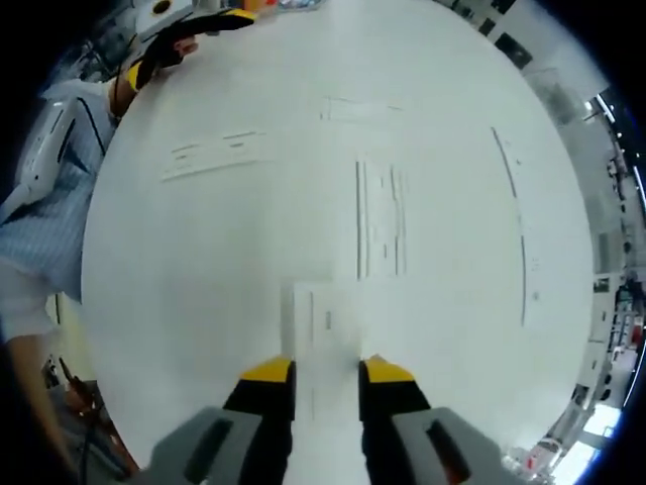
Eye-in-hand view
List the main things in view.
White slotted strips, a table, gripper fingers, a person
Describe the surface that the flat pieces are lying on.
A smooth white tabletop
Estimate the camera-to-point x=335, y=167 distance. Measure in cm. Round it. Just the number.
17
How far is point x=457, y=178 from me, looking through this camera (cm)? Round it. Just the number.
19
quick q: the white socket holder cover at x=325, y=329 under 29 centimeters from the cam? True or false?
true
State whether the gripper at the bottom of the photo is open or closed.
The gripper is open, with a gap between its yellow-tipped fingers.
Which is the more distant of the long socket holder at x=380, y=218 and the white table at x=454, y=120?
white table
